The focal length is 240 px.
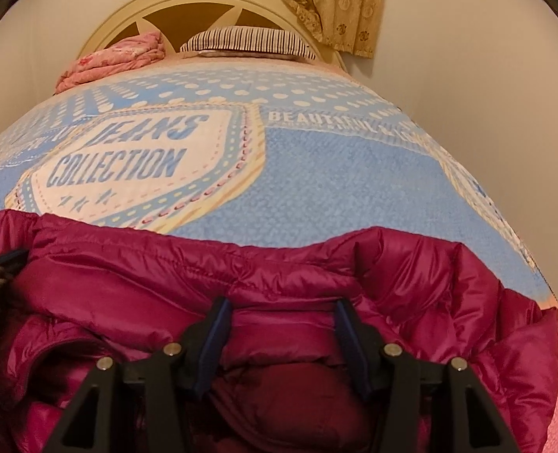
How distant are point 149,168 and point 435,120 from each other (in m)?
1.688

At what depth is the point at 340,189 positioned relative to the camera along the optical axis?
202 millimetres

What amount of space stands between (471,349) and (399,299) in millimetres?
51

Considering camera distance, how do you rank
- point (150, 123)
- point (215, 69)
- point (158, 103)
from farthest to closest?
point (215, 69), point (158, 103), point (150, 123)

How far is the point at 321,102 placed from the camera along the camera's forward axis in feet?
1.315

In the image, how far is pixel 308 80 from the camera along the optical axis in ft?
1.870

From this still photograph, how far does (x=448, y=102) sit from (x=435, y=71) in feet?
0.916

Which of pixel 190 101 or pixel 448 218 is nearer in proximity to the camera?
pixel 448 218

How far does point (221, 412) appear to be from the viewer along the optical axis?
0.068 metres

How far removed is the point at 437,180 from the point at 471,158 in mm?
1172

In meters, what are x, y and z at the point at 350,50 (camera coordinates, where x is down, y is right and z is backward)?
(-1.085, 0.425, -1.125)

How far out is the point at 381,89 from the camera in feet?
4.492

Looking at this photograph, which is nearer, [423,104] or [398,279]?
[398,279]

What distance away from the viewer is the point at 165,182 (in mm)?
188

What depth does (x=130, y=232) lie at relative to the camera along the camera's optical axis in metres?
0.119

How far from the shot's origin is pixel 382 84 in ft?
4.416

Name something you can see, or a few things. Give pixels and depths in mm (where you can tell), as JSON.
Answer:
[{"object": "patterned curtain", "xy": [345, 12]}, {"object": "cream headboard", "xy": [223, 0]}, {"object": "folded pink blanket", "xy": [114, 59]}, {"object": "striped pillow", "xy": [246, 42], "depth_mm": 877}, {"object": "jacket", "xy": [286, 270], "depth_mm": 115}]

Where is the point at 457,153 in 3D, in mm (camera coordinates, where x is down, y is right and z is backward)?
(-454, 1052, -1082)
